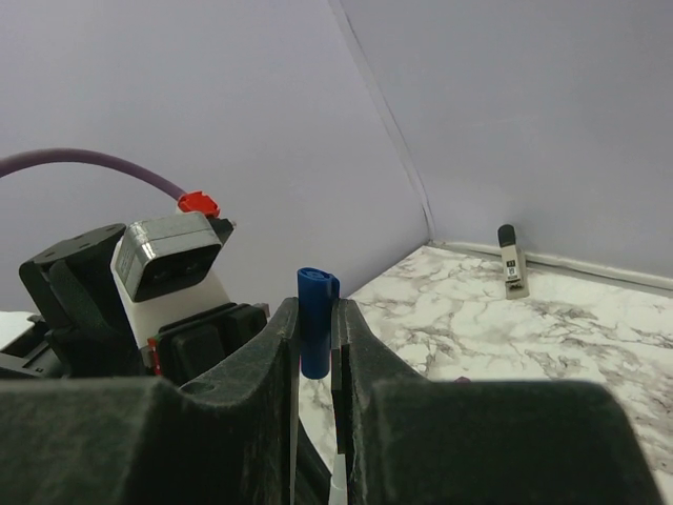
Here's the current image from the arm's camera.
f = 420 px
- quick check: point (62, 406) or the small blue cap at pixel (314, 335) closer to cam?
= point (62, 406)
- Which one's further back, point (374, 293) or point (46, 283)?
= point (374, 293)
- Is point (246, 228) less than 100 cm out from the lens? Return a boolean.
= True
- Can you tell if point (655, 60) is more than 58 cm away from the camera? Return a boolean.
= False
